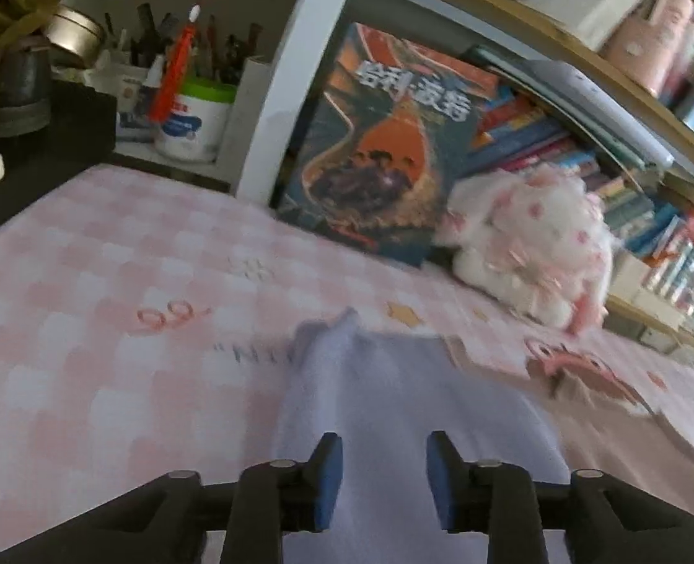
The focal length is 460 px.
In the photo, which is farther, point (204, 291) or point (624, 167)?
point (624, 167)

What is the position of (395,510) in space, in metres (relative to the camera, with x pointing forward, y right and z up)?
(0.186, 0.020, -0.100)

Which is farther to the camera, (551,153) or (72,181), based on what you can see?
(551,153)

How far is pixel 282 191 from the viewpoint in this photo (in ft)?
1.665

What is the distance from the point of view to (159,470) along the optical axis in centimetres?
18.5

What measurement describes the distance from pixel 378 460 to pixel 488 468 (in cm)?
12.9

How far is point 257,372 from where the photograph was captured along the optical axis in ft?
0.885

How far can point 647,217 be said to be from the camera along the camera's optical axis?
2.073ft

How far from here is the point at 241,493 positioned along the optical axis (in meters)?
0.083

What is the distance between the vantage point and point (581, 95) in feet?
1.524

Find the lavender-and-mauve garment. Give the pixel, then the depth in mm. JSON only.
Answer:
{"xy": [416, 400], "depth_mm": 265}

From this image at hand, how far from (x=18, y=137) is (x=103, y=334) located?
238 mm

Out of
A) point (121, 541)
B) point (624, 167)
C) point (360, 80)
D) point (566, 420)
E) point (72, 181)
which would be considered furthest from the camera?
point (624, 167)

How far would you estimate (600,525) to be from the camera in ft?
0.207

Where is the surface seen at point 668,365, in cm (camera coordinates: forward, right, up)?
(59.8, 50.9, -12.2)

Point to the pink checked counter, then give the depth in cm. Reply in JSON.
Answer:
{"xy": [75, 301], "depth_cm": 26.0}

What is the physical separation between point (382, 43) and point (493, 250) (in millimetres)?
260

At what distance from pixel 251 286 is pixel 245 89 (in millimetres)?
292

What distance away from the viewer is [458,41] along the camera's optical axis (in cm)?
57.2
